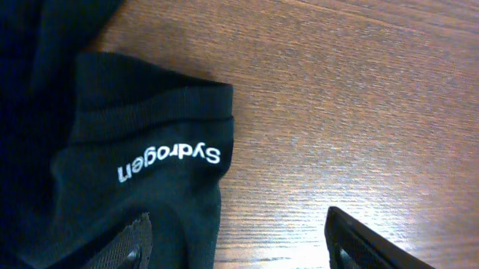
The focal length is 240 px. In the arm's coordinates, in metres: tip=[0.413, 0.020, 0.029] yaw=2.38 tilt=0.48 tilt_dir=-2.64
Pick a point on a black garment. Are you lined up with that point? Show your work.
Black garment: at (100, 111)
Spot straight below the gripper: (226, 194)
Offset right in the picture ≈ -0.056 m
Offset up in the picture ≈ 0.043 m
Picture right, in the arm's axes = (cos(yaw), sin(yaw)) = (cos(2.38), sin(2.38)) = (-0.724, 0.690)
Picture up, in the arm's axes = (-sin(yaw), cos(yaw)) = (-0.690, -0.724)
Move = offset right × picture right + offset up × picture up = -0.056 × (-0.724, 0.690) + 0.043 × (-0.690, -0.724) = (0.011, -0.070) m
Goal = tip + move = (0.413, 0.020) + (0.011, -0.070) = (0.424, -0.050) m
Length of the move = √(0.011² + (-0.070)²) = 0.071 m
Lined up (within 0.02 m)? 0.071 ≥ 0.02, so no
